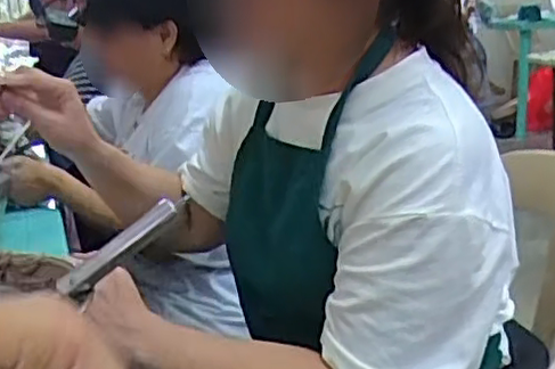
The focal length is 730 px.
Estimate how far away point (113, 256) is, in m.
0.543
